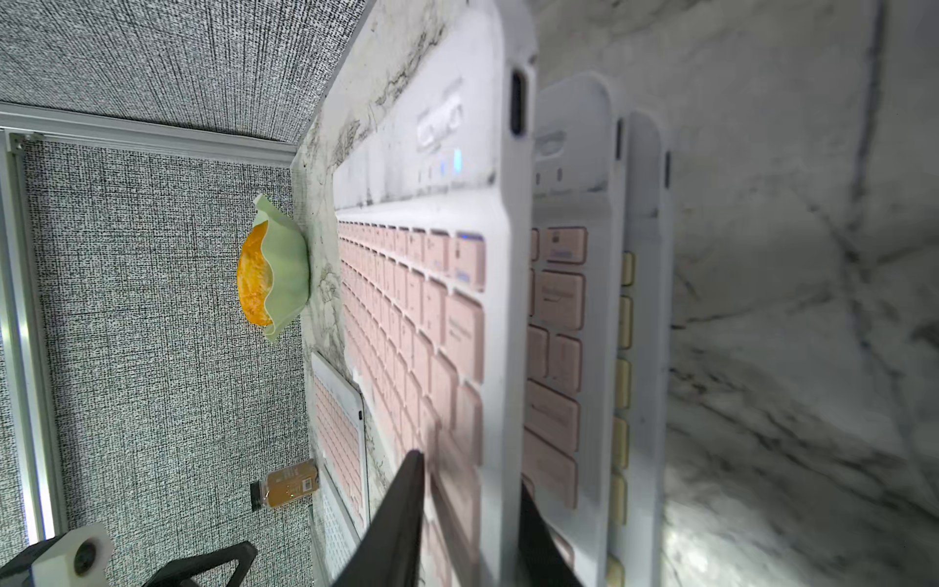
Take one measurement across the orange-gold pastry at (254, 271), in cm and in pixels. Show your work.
Actual size: about 14.1 cm
Opposite edges: (254, 227), (254, 324)
Size in pixels = 324 - 227 = 97 px
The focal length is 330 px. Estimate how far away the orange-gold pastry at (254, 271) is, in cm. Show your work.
Distance = focal length * actual size / size in pixels = 330 * 14.1 / 97 = 48.0 cm
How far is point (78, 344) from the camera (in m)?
0.561
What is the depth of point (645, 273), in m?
0.091
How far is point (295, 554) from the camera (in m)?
0.773
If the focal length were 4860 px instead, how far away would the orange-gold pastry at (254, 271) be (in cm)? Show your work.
Distance = focal length * actual size / size in pixels = 4860 * 14.1 / 97 = 706.5 cm
